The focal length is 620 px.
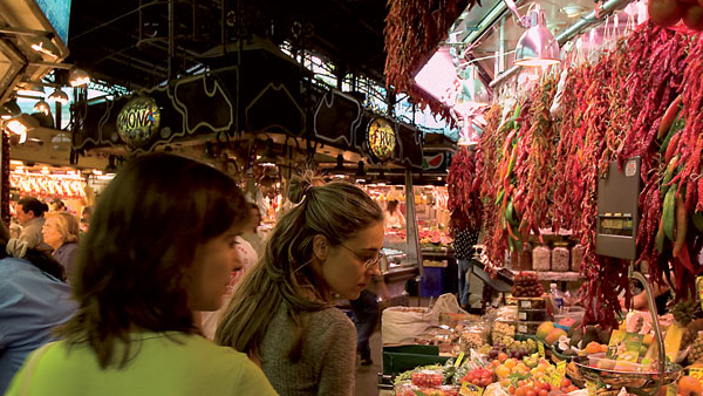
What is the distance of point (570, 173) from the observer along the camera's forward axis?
3.26 meters

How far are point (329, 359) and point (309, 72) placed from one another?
6994 millimetres

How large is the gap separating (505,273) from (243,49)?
4.42 meters

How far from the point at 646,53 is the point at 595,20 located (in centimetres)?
161

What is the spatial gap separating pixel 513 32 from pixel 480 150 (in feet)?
3.42

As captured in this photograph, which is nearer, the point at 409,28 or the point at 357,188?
the point at 357,188

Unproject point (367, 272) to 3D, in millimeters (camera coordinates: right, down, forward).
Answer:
(48, 225, 1865)

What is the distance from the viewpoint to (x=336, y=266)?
1.82 meters

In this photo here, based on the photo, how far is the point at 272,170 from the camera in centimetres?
948

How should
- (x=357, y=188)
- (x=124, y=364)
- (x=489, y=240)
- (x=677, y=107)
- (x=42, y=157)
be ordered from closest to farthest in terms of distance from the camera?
(x=124, y=364), (x=357, y=188), (x=677, y=107), (x=489, y=240), (x=42, y=157)

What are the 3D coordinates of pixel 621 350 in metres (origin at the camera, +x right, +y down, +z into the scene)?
(1.24, 0.70, 2.85)

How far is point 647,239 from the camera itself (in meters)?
2.37

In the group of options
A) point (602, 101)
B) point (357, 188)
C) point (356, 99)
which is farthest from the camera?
point (356, 99)

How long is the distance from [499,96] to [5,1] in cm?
381

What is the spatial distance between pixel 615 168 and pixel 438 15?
42.4 inches

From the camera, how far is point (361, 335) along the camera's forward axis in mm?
7452

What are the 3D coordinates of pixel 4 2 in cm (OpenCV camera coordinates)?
(-212, -119, 376)

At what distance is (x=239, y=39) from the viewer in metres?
7.73

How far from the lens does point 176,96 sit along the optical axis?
8167mm

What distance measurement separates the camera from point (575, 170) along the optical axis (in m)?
3.14

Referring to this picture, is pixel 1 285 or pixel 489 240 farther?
pixel 489 240

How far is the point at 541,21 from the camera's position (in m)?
3.35

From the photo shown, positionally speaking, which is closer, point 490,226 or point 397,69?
point 397,69
